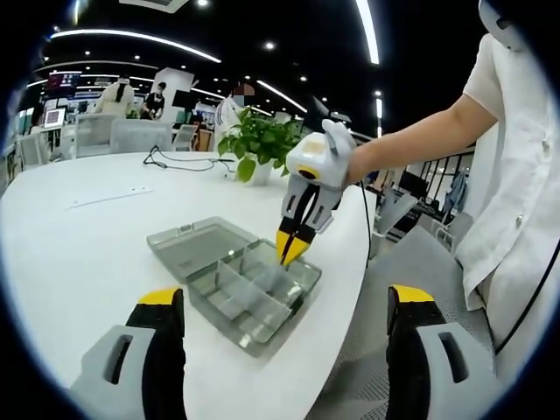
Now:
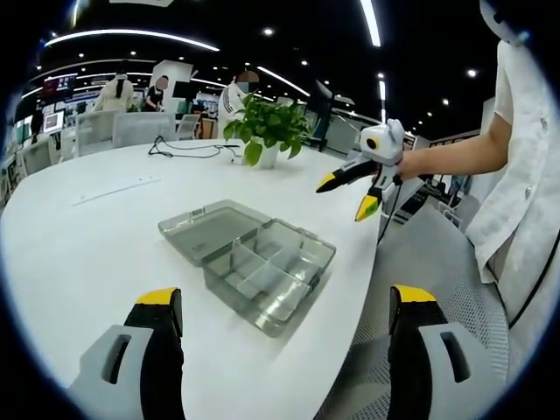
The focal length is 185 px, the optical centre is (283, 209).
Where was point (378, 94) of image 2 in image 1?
[374, 111]
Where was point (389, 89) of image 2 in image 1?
[386, 107]
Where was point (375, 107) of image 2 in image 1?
[372, 124]
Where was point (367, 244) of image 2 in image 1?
[354, 267]
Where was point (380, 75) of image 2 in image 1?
[377, 93]
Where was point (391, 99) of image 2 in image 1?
[388, 117]
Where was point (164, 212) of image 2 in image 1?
[154, 225]
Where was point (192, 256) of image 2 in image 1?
[178, 273]
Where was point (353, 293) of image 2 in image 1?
[338, 315]
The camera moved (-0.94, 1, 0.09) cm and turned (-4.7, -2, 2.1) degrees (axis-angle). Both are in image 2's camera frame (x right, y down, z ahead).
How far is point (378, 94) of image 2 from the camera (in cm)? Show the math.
Match in image 1: (374, 111)
Lens distortion: too large to triangulate
Depth ≈ 379.5 cm
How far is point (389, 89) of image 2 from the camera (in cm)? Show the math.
Match in image 1: (386, 107)
Lens distortion: too large to triangulate
Depth ≈ 335.0 cm
